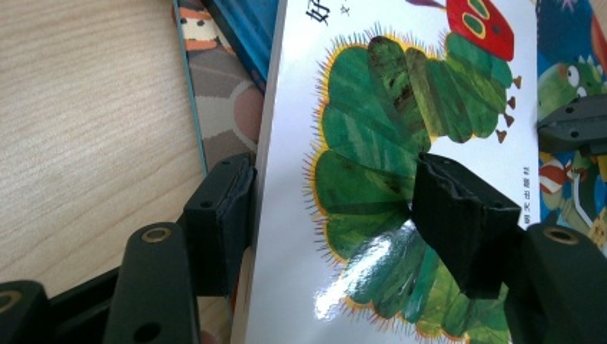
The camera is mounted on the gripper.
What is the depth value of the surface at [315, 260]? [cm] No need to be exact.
8 cm

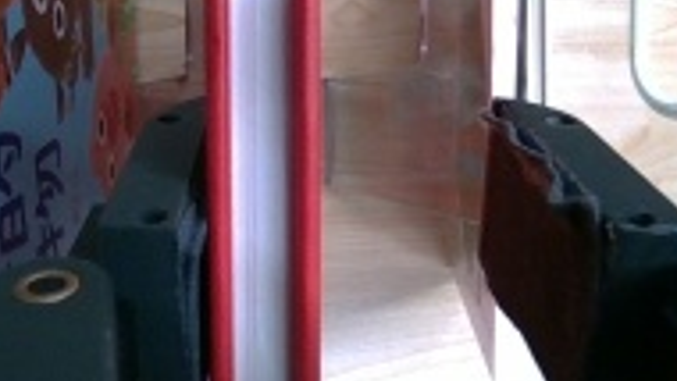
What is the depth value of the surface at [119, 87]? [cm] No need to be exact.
25 cm

